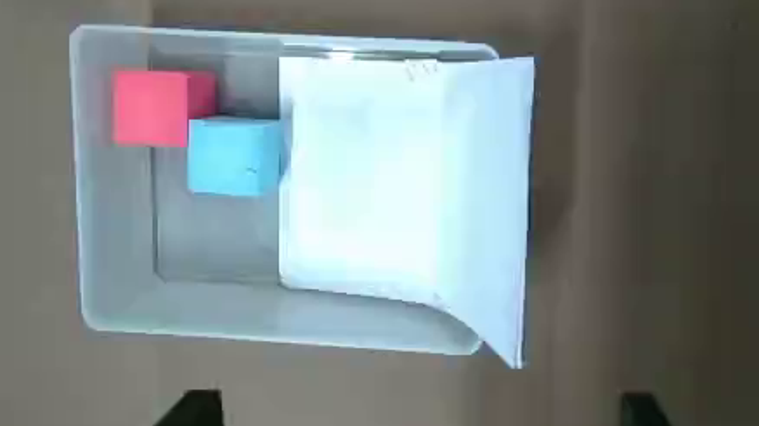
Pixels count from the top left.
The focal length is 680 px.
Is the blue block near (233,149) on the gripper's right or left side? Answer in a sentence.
To line up with the blue block near (233,149), the gripper must shift left.
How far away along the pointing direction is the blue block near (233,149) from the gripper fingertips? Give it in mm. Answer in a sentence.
Projected onto the approach axis, the distance from the fingertips to the blue block near (233,149) comes to 393mm.
